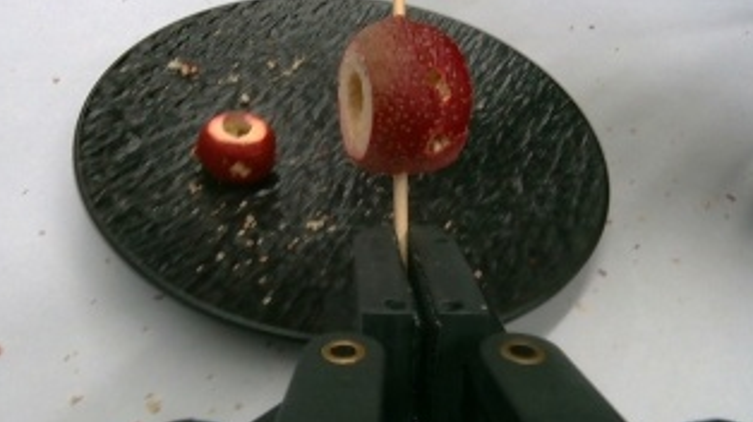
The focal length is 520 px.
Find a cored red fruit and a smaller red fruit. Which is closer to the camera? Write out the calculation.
Cored red fruit: pixel (408, 97), depth ~ 7.7 cm
Smaller red fruit: pixel (236, 145), depth ~ 18.7 cm
Comparison: 7.7 < 18.7
Closer to the camera: cored red fruit
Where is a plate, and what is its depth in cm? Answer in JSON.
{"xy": [509, 193], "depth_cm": 20.6}
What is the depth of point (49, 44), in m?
0.27
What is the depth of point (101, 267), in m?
0.18
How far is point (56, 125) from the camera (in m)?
0.23
